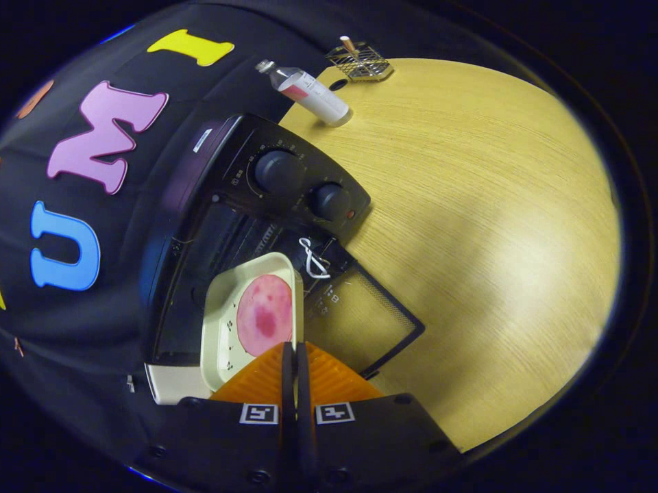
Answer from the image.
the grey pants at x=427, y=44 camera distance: Grey pants not visible.
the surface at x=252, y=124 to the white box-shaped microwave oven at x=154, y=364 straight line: Not found.
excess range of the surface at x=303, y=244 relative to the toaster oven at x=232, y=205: 7.4 cm.
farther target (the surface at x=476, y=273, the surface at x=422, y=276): The surface at x=422, y=276.
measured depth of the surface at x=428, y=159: 23.6 cm.
